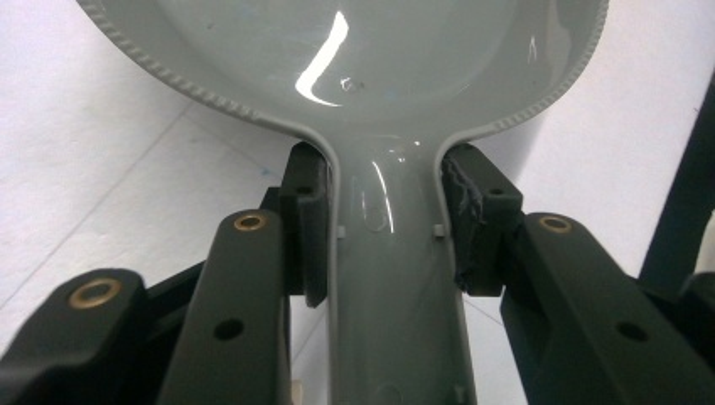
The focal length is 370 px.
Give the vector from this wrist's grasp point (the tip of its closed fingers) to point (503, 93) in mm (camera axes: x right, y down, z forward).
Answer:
(43, -31, 13)

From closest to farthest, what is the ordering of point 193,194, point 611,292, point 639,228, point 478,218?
point 611,292 < point 478,218 < point 193,194 < point 639,228

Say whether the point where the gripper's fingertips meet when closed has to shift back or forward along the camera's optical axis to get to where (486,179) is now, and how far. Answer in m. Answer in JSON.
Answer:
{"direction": "back", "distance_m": 0.022}

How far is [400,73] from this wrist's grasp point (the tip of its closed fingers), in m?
0.048

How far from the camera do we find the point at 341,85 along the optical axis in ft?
0.406

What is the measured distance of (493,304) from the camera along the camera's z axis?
0.145 meters

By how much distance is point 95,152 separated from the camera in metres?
0.141

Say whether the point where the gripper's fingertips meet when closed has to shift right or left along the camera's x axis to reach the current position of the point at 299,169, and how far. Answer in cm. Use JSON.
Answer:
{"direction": "left", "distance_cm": 1.9}

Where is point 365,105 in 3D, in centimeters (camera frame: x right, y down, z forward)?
(0.2, -3.3, 12.2)

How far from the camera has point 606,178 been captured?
0.168 meters

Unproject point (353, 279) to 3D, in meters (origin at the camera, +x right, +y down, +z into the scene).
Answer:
(-0.001, 0.019, 0.090)

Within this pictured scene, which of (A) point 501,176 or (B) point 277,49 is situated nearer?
(A) point 501,176

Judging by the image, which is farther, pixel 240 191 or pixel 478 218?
pixel 240 191

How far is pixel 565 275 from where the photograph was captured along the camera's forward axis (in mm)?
64

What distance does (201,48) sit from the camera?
113 mm

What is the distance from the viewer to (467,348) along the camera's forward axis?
0.084 m

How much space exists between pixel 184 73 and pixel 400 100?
67 millimetres

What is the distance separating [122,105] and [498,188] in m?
0.148

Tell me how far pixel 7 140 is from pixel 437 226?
160 mm

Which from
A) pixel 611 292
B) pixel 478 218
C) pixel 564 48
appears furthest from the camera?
pixel 564 48

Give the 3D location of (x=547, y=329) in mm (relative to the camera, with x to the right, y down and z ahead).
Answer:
(34, 23, 66)

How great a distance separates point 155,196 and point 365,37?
0.323ft

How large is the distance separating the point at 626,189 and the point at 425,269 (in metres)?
0.135

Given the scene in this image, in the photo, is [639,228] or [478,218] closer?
[478,218]

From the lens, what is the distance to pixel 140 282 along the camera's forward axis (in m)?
0.062

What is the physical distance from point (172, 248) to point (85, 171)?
0.150 feet

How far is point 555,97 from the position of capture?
0.109 meters
